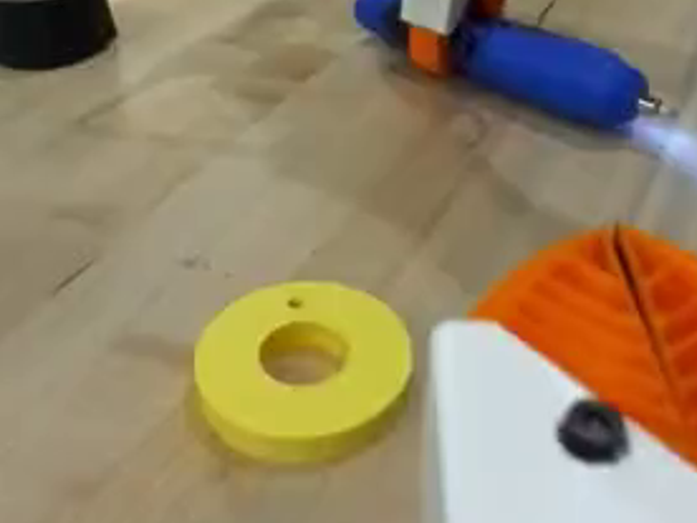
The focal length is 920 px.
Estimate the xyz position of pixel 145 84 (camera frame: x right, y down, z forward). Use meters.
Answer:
(-0.130, -0.113, 0.589)

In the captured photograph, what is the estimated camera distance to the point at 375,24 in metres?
0.60

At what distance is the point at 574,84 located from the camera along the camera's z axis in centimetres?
52.2

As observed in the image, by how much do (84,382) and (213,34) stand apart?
33.2cm

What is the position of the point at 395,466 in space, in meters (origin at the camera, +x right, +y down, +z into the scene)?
(0.018, 0.077, 0.354)

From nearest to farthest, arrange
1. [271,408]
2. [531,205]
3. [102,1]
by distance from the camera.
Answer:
[271,408] < [531,205] < [102,1]

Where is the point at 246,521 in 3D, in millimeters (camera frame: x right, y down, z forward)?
(-36, 93, 337)

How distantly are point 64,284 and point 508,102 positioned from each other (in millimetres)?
287

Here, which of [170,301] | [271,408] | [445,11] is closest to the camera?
[271,408]

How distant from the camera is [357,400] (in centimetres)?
36.0

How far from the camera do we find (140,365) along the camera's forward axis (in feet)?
1.31

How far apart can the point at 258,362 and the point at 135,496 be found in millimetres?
69

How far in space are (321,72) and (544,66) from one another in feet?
0.50

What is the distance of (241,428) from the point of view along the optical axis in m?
0.35

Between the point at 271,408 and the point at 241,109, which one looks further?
the point at 241,109

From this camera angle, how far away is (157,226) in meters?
0.47

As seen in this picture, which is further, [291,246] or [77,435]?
[291,246]

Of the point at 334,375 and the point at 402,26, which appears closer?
the point at 334,375

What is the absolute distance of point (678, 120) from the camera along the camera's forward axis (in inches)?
21.60

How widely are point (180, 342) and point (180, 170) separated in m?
0.14

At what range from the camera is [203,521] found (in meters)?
0.34

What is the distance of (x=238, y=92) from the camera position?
582 millimetres

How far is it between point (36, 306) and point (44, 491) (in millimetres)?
105
